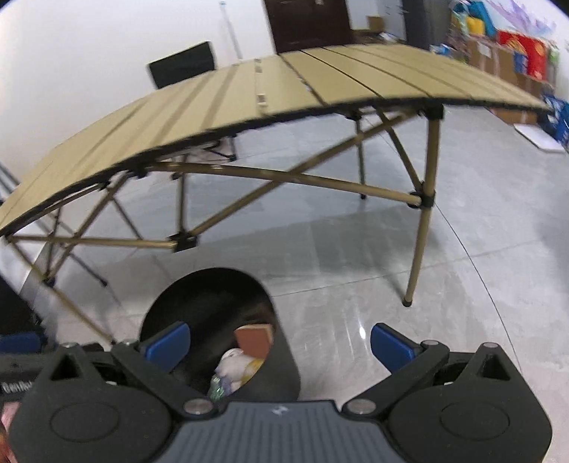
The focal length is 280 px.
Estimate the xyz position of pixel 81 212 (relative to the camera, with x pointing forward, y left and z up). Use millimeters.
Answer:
(1394, 1261, 155)

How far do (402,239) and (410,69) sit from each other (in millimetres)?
514

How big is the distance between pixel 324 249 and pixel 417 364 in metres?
0.716

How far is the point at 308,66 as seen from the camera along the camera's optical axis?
42.7 cm

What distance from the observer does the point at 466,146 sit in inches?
42.58

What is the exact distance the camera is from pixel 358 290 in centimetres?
66.2

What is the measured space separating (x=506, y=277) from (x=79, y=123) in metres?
2.723

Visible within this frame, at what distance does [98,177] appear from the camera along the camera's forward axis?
27.1 cm

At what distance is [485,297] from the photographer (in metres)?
0.558

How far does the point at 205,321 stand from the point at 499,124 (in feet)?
6.190

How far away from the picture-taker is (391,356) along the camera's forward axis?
99mm

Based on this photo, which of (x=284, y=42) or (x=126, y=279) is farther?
(x=284, y=42)

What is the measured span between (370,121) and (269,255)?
1.026 m

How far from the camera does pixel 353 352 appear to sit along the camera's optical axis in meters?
0.548

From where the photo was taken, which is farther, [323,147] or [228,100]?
[323,147]

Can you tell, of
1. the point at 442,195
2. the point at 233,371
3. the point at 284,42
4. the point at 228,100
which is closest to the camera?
the point at 228,100

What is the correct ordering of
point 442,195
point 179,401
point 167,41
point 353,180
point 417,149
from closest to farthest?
point 179,401, point 442,195, point 353,180, point 417,149, point 167,41

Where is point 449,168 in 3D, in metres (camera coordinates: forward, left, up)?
(0.969, -0.669, 0.274)

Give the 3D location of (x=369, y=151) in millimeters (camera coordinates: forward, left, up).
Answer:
(1143, -367, 356)

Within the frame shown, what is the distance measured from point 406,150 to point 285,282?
2.700ft

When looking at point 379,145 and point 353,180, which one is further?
point 379,145

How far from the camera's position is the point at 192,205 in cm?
109.8

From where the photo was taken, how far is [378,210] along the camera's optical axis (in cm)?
86.1
